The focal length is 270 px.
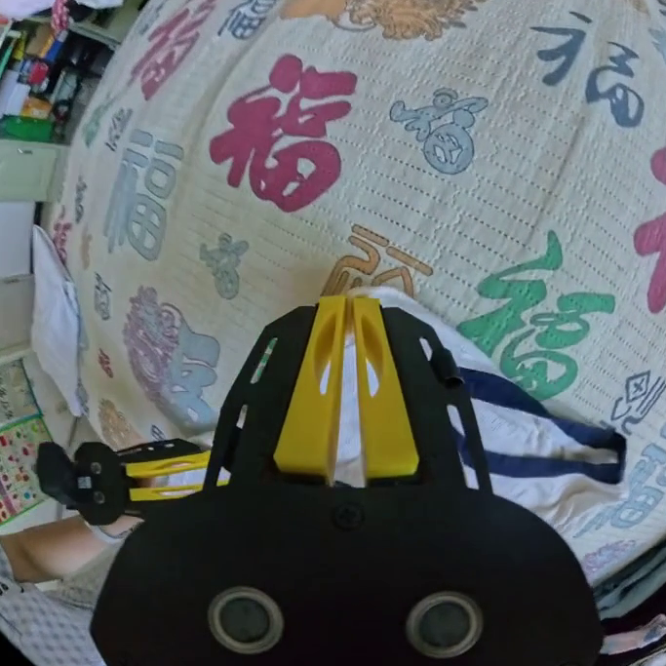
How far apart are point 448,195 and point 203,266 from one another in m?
0.205

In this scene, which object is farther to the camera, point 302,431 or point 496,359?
point 496,359

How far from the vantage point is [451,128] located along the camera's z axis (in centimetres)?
13.0

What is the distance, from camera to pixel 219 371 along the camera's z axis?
0.249 m

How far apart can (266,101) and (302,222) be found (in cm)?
10.7

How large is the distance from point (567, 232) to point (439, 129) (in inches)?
4.11

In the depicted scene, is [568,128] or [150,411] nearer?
[568,128]

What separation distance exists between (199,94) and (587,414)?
0.434 m

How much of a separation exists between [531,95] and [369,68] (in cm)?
11.5

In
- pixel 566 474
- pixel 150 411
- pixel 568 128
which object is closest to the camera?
pixel 568 128

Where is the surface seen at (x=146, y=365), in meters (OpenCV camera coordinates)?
(-0.230, 0.044, 0.297)

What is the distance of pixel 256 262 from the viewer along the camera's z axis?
20.5 cm

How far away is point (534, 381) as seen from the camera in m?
0.153

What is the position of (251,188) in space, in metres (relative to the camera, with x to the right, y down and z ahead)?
(-0.066, -0.111, 0.190)

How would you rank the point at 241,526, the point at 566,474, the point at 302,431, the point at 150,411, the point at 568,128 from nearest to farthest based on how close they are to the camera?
the point at 241,526, the point at 302,431, the point at 568,128, the point at 566,474, the point at 150,411

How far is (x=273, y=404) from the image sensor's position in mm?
75

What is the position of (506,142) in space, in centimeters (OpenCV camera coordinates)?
(10.6, -11.5, 12.0)

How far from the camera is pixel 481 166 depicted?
0.430ft

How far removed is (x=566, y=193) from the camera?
11.4cm

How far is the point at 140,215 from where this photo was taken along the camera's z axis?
244mm

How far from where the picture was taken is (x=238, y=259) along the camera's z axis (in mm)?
210

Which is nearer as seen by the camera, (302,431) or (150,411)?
(302,431)

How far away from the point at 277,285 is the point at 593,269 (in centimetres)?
22.2
